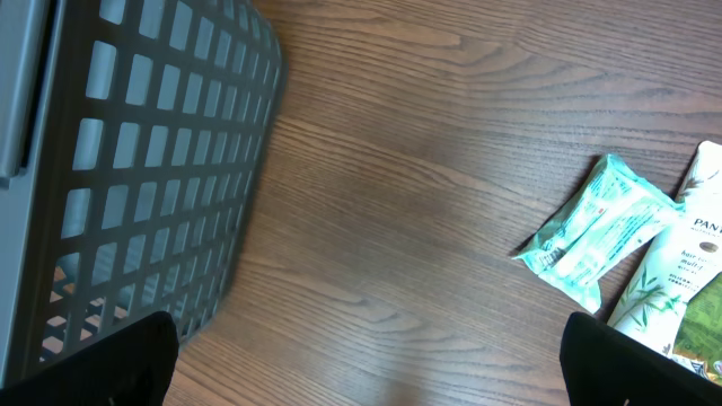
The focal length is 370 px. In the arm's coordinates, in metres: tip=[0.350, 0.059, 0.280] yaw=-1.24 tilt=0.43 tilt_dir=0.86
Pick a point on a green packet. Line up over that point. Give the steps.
Green packet: at (697, 342)
Spot straight below the gripper: (425, 214)
Error right in the picture ≈ 0.230 m
Error up in the picture ≈ -0.098 m
Picture right, in the arm's axes = (cos(yaw), sin(yaw)) = (cos(-1.24), sin(-1.24)) = (0.325, -0.946)
Picture up, in the arm's axes = (-sin(yaw), cos(yaw)) = (0.946, 0.325)
Move = error right × picture right + error up × picture up = 0.230 × (0.325, -0.946) + (-0.098) × (0.946, 0.325) = (-0.018, -0.249) m
New position = tip + move = (0.350, 0.059) + (-0.018, -0.249) = (0.332, -0.190) m
Distance to move = √((-0.018)² + (-0.249)²) = 0.250 m
Lined up to begin with (within 0.02 m)? 0.250 ≥ 0.02, so no
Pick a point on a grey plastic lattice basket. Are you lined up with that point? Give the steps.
Grey plastic lattice basket: at (151, 79)
Spot straight below the gripper: (425, 214)
Error right in the picture ≈ -0.137 m
Error up in the picture ≈ 0.091 m
Picture right, in the arm's axes = (cos(yaw), sin(yaw)) = (cos(-1.24), sin(-1.24)) = (0.325, -0.946)
Picture up, in the arm's axes = (-sin(yaw), cos(yaw)) = (0.946, 0.325)
Move = error right × picture right + error up × picture up = -0.137 × (0.325, -0.946) + 0.091 × (0.946, 0.325) = (0.042, 0.159) m
New position = tip + move = (0.350, 0.059) + (0.042, 0.159) = (0.392, 0.218) m
Distance to move = √(0.042² + 0.159²) = 0.164 m
Lined up (within 0.02 m)? 0.164 ≥ 0.02, so no
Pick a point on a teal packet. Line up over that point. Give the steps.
Teal packet: at (621, 210)
Spot straight below the gripper: (425, 214)
Error right in the picture ≈ 0.164 m
Error up in the picture ≈ 0.012 m
Picture right, in the arm's axes = (cos(yaw), sin(yaw)) = (cos(-1.24), sin(-1.24)) = (0.325, -0.946)
Picture up, in the arm's axes = (-sin(yaw), cos(yaw)) = (0.946, 0.325)
Move = error right × picture right + error up × picture up = 0.164 × (0.325, -0.946) + 0.012 × (0.946, 0.325) = (0.065, -0.151) m
New position = tip + move = (0.350, 0.059) + (0.065, -0.151) = (0.415, -0.092) m
Distance to move = √(0.065² + (-0.151)²) = 0.164 m
Lined up to begin with (within 0.02 m)? 0.164 ≥ 0.02, so no
